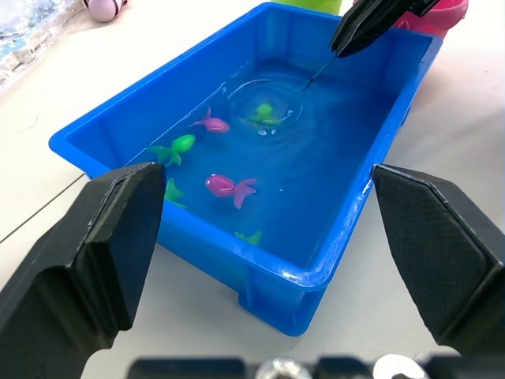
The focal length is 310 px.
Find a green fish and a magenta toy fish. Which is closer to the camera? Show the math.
Green fish: pixel (181, 145), depth ≈ 26.4 cm
Magenta toy fish: pixel (222, 185), depth ≈ 23.3 cm
Depths: 23.3 < 26.4
Closer: magenta toy fish
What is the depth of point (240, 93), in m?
0.33
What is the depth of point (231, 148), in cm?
27.3
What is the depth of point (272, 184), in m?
0.24
